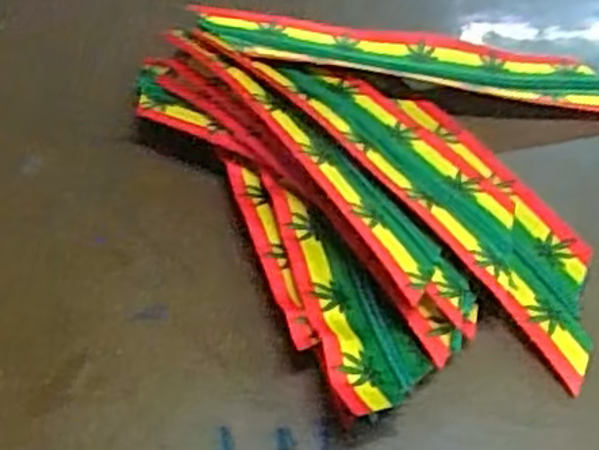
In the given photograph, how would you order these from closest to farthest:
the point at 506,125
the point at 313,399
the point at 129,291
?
the point at 313,399 < the point at 129,291 < the point at 506,125

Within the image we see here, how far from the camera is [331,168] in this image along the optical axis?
299mm

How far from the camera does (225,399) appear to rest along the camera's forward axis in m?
0.28

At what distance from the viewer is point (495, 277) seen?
0.929ft

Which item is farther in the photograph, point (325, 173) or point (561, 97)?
point (561, 97)

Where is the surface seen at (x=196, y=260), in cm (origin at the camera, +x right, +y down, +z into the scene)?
(-3.6, 1.2, 31.5)

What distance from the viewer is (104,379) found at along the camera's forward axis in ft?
0.93

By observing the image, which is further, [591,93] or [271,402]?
[591,93]

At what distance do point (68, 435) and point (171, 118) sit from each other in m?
0.13

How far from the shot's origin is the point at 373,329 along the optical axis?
27.2cm

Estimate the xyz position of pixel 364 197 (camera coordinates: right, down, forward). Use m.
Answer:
(0.022, -0.009, 0.293)

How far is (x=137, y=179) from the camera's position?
34.9 centimetres

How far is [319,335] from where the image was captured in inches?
10.55

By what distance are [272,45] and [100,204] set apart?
0.09 metres

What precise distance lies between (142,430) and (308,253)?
7.8 cm

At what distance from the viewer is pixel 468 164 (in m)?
0.33

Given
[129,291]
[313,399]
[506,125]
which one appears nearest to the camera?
[313,399]

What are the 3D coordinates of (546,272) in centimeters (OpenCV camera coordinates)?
(8.4, 1.6, 30.0)

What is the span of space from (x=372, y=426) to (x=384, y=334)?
28 millimetres

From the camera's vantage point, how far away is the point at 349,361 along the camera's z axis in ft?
0.85

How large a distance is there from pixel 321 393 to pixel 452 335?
0.04 m

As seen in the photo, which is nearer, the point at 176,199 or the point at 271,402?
the point at 271,402

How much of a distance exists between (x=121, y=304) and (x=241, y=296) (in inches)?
1.66
